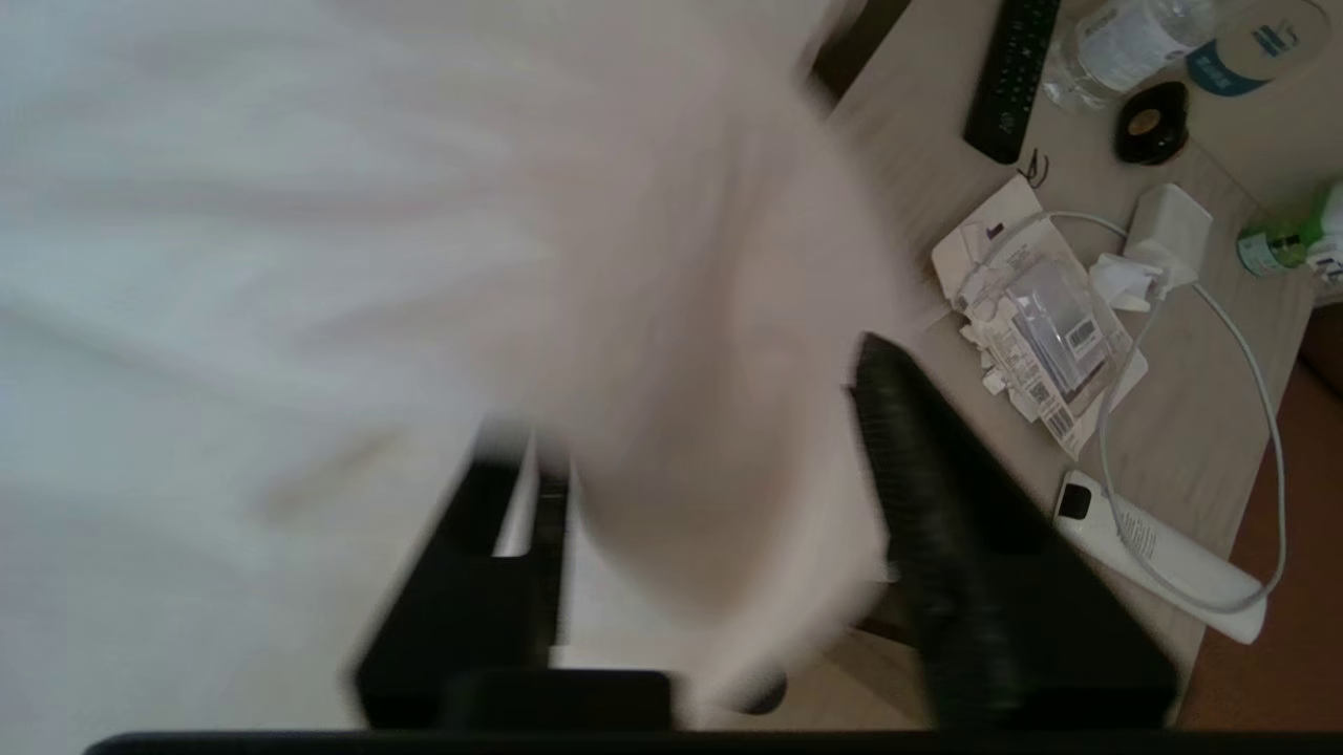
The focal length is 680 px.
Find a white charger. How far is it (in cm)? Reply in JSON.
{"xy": [1168, 233], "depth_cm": 49.7}
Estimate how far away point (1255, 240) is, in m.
0.560
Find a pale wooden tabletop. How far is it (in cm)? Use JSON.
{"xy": [1196, 440], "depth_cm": 51.6}
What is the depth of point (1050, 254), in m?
0.471
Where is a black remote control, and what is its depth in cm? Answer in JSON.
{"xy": [1013, 78], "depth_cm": 48.2}
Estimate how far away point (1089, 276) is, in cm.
48.4
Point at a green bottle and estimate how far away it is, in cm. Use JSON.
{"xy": [1285, 243], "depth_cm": 54.9}
